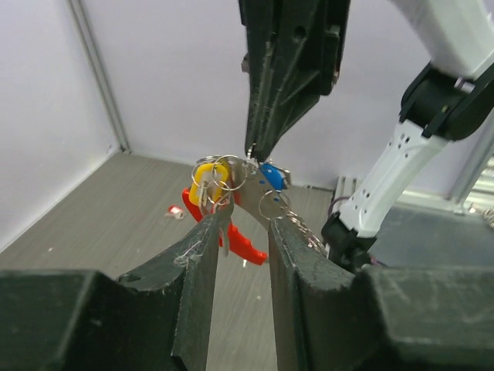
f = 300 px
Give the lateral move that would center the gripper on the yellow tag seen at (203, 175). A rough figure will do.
3 cm to the left
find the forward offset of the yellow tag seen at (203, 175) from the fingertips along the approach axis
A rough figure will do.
about 5 cm
